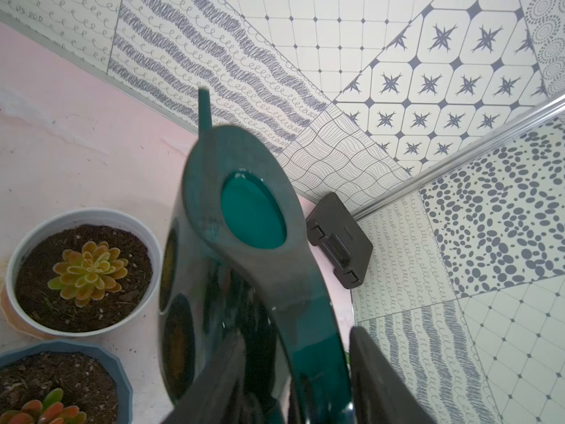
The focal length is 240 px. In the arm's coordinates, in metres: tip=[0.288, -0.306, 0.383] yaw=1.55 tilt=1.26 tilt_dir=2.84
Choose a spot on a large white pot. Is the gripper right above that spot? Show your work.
Large white pot: pixel (90, 215)
Where the gripper would land: (112, 392)
Offset right in the image ≈ -0.108 m
Offset up in the image ≈ 0.149 m
Image right, in the arm's axes = (cos(yaw), sin(yaw)) = (cos(1.55), sin(1.55)) = (0.021, 1.000)
Image up, in the arm's axes = (-sin(yaw), cos(yaw)) = (-1.000, 0.021)
Move = offset right × image right + offset up × image up = -0.108 × (0.021, 1.000) + 0.149 × (-1.000, 0.021) = (-0.151, -0.105) m
Target = tip + move = (0.288, -0.306) + (-0.151, -0.105) = (0.137, -0.411) m
Length of the move = √((-0.151)² + (-0.105)²) = 0.184 m
Lined up (within 0.02 m)? 0.184 ≥ 0.02, so no
